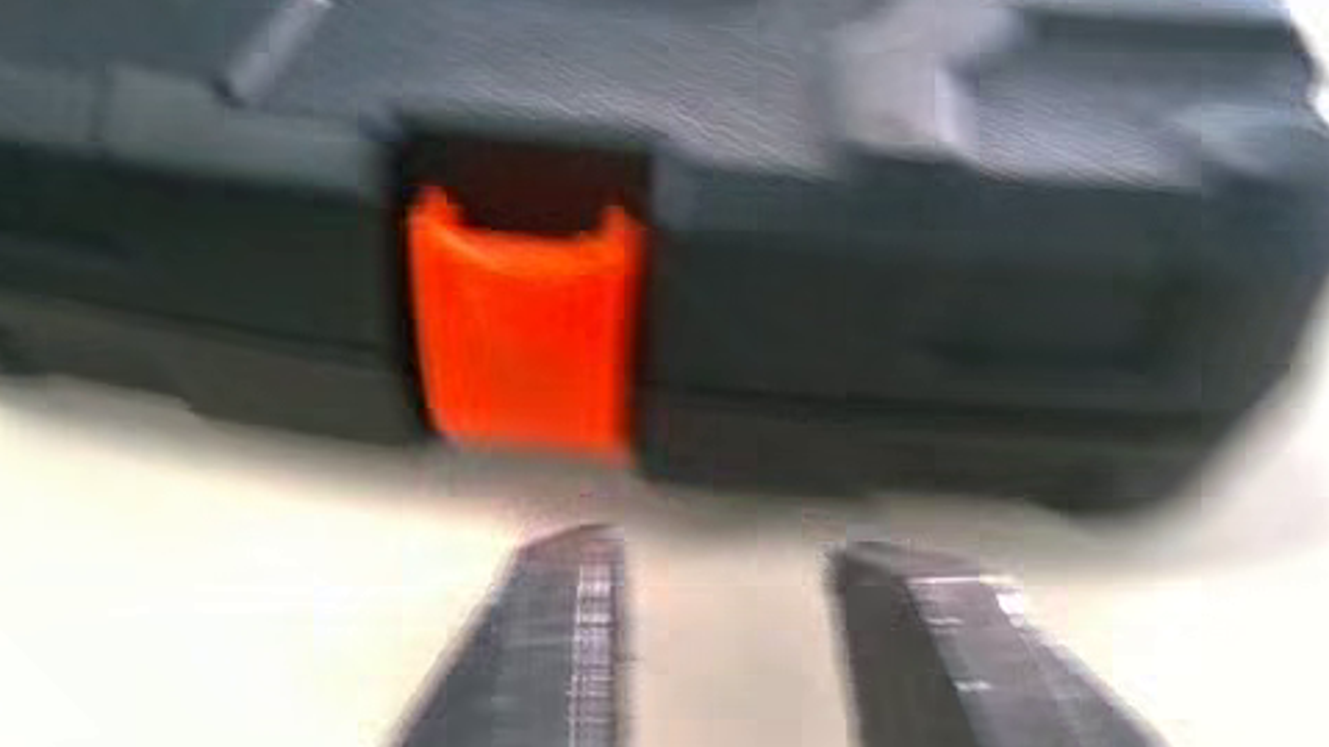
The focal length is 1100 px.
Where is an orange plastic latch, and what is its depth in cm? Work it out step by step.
Location: (522, 317)
Endpoints: (416, 316), (634, 331)
Span in the image = √((634 − 416)² + (331 − 316)²) = 219 px
Physical span ≈ 2.8 cm
Distance = focal length × physical span ÷ span in the image = 1100 × 2.8 ÷ 219 = 14.1 cm
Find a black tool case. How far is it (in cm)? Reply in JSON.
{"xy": [980, 173], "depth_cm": 12.6}
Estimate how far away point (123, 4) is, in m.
0.141
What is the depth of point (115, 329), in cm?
14.9
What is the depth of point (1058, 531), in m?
0.160
